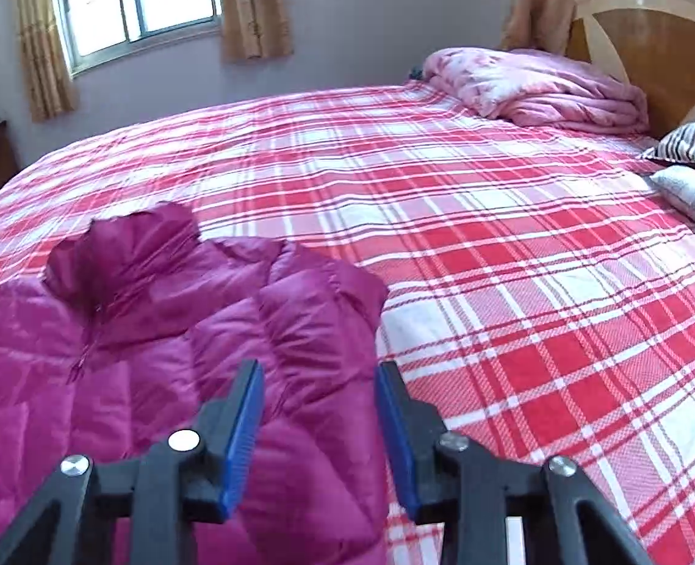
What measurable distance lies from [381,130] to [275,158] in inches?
8.67

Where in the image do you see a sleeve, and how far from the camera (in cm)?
(319, 299), 21.3 cm

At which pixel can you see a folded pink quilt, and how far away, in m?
[532,97], 0.673 m

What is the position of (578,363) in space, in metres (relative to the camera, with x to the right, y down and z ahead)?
(0.158, 0.055, 0.215)

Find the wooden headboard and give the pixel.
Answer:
(691, 36)

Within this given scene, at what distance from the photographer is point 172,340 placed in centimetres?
21.2

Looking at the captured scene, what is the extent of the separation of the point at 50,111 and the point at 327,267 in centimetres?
227.8

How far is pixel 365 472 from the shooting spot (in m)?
0.150

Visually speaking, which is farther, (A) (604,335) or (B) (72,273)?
(B) (72,273)

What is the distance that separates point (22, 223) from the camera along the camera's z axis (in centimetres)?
47.8

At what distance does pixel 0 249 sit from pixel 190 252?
0.441 meters

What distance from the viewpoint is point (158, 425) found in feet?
0.572

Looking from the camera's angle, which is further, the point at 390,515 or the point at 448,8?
the point at 448,8

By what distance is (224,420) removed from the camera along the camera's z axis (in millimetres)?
85

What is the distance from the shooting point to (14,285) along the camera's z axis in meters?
0.258

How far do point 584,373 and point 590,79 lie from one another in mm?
874

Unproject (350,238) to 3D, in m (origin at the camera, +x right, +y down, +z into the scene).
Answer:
(0.003, -0.042, 0.351)

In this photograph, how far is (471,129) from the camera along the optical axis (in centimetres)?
65.0

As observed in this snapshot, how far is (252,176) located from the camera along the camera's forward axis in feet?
1.647

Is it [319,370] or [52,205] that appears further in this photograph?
[52,205]
